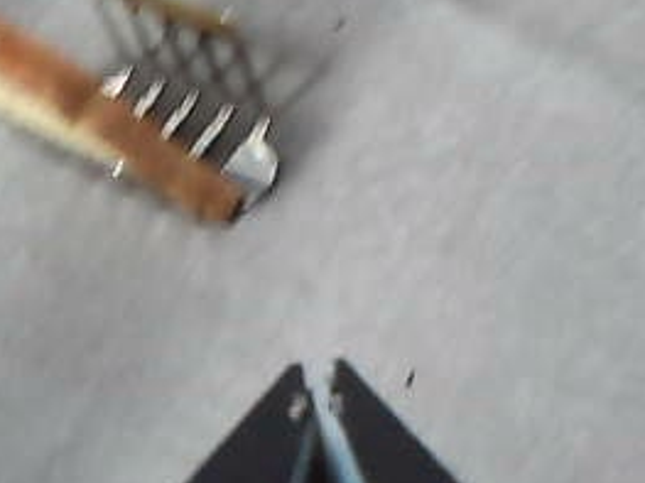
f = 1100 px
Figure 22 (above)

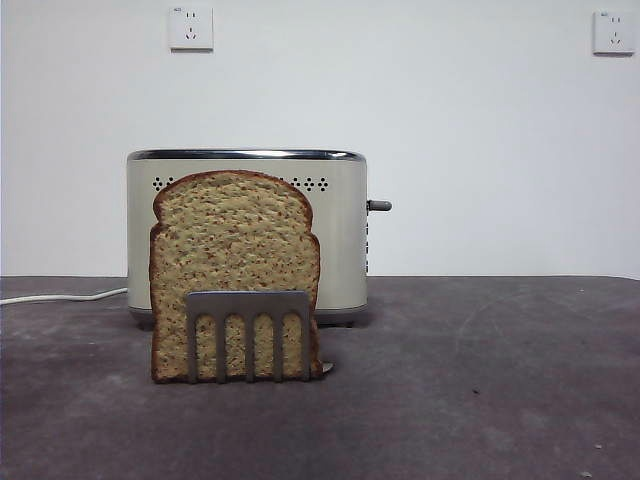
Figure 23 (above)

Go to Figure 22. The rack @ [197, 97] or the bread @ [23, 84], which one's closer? Between the rack @ [197, 97] and the bread @ [23, 84], the nearer to the camera turns out to be the bread.
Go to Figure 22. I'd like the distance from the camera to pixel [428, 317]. The distance from the camera to pixel [428, 317] is 403 millimetres.
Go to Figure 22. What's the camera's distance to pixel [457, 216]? Pixel [457, 216] lies at roughly 416 millimetres from the camera.
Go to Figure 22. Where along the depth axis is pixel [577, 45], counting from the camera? The distance between the camera and pixel [577, 45] comes out to 433 millimetres.
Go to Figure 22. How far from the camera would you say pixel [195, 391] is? The scene depth at pixel [195, 391] is 416 millimetres.
